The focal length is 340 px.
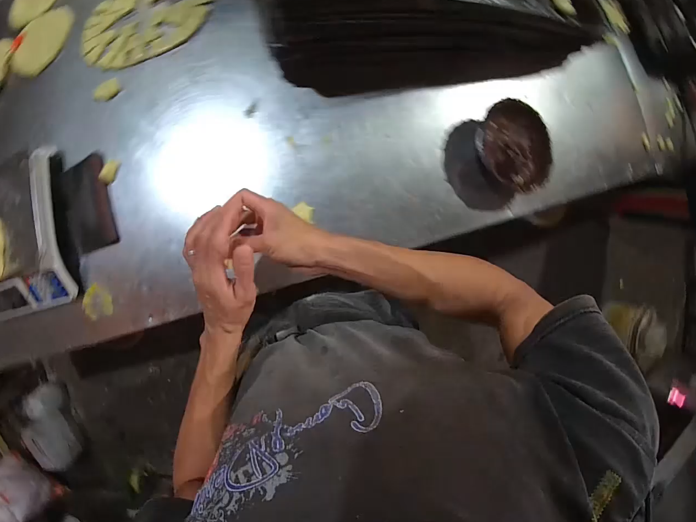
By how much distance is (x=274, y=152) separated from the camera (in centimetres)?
61.2

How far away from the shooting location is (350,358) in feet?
1.04

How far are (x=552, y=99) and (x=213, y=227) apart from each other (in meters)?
0.89

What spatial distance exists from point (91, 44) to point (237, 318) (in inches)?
29.92

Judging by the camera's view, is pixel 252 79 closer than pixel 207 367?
No

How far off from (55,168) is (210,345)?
605 millimetres

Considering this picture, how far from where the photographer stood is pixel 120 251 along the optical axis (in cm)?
57.3

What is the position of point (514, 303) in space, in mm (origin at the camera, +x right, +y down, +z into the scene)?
(187, 46, 344)

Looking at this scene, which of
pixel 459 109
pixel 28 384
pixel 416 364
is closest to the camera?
pixel 416 364

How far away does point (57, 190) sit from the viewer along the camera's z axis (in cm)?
53.4

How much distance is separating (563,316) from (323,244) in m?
0.26

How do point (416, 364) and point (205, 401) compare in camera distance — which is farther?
point (205, 401)

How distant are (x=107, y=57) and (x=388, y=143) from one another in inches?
26.24

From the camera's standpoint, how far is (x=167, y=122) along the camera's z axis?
57.4 cm

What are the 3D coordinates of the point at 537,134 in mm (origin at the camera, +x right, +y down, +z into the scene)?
(442, -290, 652)

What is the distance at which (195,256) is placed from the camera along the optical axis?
14.04 inches

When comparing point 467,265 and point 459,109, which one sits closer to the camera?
point 467,265

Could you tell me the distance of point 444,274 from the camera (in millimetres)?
383

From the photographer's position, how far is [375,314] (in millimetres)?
526

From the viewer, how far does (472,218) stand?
0.69 m

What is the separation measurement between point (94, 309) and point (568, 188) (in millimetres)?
1171

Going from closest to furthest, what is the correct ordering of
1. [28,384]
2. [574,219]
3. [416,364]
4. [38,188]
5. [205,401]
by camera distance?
[416,364] → [205,401] → [38,188] → [28,384] → [574,219]

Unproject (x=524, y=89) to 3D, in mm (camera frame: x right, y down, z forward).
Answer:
(453, -429, 688)
